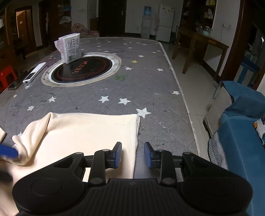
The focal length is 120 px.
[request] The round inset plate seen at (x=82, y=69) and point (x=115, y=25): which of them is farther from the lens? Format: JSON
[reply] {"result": "point (x=115, y=25)"}
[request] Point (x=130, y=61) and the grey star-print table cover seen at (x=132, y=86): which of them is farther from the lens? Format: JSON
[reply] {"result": "point (x=130, y=61)"}
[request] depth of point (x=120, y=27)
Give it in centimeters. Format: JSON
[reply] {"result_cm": 366.8}
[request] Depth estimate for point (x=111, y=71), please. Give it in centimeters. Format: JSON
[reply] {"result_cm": 37.9}
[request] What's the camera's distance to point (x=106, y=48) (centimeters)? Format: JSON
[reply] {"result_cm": 57.0}
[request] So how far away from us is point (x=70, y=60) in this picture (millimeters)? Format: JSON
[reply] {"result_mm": 444}
